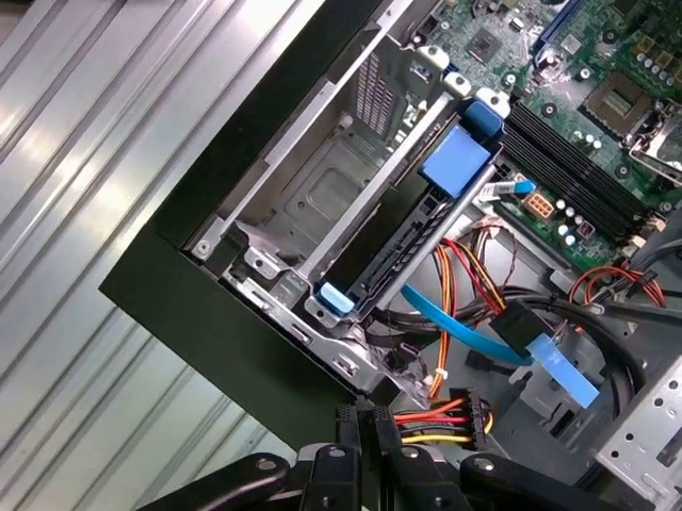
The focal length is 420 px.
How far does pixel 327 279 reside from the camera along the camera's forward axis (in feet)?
0.644

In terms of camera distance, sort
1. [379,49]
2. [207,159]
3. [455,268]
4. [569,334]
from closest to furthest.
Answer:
[207,159], [379,49], [569,334], [455,268]

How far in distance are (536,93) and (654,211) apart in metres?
0.126

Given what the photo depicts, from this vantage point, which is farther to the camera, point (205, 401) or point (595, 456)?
point (205, 401)

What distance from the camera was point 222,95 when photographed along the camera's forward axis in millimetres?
352

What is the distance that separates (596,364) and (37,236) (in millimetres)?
449

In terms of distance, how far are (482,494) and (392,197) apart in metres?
0.129

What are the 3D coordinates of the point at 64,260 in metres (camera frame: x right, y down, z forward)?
(-0.235, -0.001, 0.355)

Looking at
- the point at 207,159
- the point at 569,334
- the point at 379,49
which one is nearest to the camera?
the point at 207,159

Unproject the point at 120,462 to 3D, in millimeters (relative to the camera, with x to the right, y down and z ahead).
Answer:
(-188, 172, 355)

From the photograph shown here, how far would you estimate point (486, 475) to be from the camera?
98 mm

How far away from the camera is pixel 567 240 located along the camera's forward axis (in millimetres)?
321

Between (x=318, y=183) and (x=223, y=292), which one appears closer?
(x=223, y=292)

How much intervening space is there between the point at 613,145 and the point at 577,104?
43 millimetres

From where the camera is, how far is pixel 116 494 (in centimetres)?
35.5

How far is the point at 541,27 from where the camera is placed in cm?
32.8

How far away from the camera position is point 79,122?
353 mm

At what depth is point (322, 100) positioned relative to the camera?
18.1 cm

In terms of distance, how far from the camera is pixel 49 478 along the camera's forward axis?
35.6cm

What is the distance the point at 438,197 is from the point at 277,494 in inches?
5.66

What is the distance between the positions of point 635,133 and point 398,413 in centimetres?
30.5

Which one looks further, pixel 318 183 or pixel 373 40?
pixel 318 183

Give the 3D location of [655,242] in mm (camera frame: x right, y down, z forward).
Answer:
(253, -15, 335)
